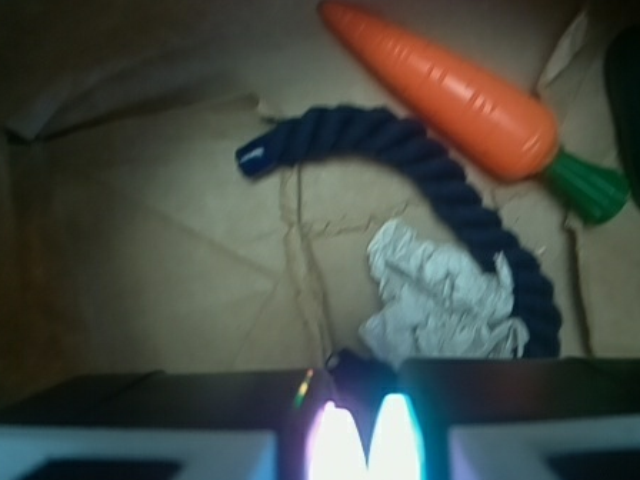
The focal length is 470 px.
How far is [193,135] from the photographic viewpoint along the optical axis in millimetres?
189

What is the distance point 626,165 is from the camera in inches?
6.96

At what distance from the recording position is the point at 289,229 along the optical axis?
0.613ft

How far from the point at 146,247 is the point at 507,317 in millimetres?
144

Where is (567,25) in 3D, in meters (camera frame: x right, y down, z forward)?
(0.098, -0.085, 0.175)

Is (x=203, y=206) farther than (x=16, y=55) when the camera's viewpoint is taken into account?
Yes

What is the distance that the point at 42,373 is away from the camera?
7.01 inches

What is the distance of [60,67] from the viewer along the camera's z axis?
0.506 ft

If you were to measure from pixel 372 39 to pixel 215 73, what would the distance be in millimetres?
63

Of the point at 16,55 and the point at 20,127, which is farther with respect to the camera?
the point at 20,127

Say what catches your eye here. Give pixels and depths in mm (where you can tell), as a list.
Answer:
- blue rope [470,206]
- white paper [435,299]: 178 mm

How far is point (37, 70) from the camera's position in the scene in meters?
0.147

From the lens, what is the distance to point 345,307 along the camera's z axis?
186mm

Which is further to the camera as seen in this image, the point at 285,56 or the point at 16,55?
the point at 285,56

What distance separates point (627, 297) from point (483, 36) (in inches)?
4.72

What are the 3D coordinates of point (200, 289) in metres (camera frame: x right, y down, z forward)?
(-0.047, 0.020, 0.190)

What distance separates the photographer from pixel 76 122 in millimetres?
187

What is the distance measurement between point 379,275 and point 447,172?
0.155 feet
